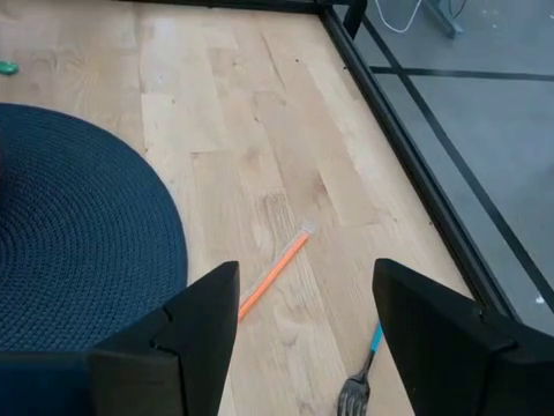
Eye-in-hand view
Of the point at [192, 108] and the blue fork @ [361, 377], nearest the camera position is the blue fork @ [361, 377].
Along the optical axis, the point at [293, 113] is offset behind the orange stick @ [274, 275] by fourteen centimetres.
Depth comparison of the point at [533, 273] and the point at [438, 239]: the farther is the point at [533, 273].
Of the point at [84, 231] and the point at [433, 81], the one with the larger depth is the point at [433, 81].
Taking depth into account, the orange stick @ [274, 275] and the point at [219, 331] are twenty-six centimetres apart.
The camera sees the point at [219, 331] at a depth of eight centimetres.
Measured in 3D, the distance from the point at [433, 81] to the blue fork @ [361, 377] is two hundred forty-three centimetres.
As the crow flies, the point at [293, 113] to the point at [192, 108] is thirteen centimetres.
